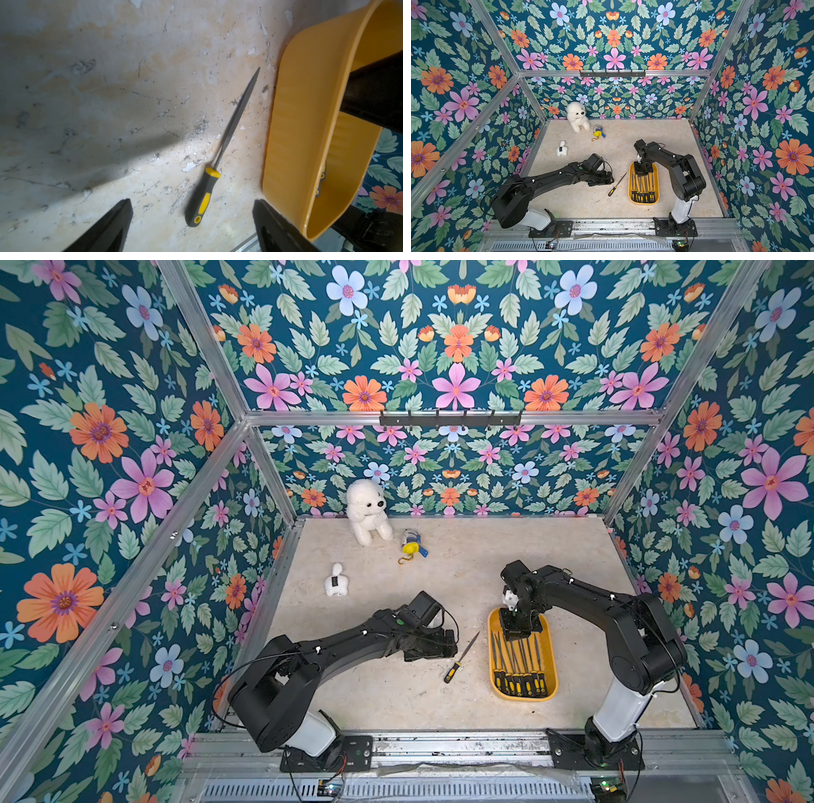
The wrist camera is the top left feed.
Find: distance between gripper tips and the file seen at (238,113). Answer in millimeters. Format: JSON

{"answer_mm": 96}

